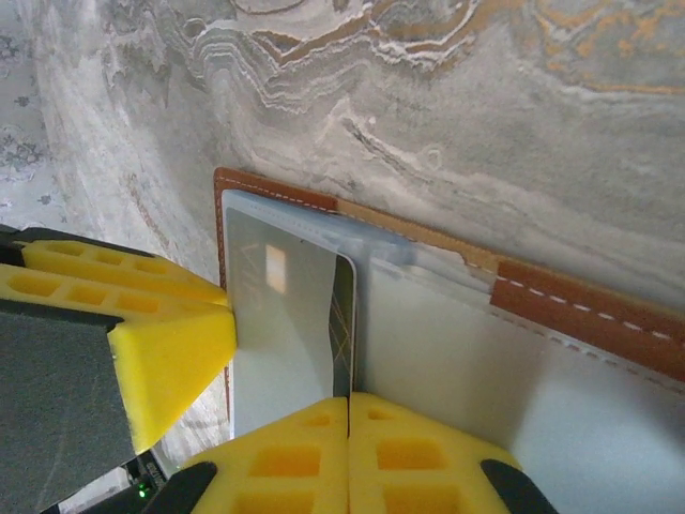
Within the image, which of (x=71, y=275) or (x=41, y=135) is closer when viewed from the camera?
(x=71, y=275)

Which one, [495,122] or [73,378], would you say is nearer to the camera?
[495,122]

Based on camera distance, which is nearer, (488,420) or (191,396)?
(488,420)

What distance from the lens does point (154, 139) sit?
18.9 cm

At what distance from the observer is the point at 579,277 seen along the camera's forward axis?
60mm

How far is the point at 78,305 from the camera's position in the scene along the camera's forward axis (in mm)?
97

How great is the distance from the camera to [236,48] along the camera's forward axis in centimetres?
11.9

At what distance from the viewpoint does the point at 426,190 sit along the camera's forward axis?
0.078 meters

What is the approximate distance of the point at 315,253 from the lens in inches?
3.64

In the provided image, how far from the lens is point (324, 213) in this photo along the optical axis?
0.098m

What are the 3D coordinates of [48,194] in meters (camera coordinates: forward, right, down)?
(0.516, -0.368, -0.079)

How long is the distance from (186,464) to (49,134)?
1.647 ft

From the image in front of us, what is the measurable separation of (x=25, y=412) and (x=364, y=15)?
0.110 metres

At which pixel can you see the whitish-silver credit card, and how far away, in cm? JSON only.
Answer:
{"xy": [285, 310], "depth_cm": 10.6}

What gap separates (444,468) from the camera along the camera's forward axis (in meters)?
0.064

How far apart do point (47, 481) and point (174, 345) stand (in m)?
0.041

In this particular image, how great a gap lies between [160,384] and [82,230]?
382mm

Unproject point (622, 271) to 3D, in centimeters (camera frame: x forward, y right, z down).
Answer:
(5.6, 3.7, 0.2)
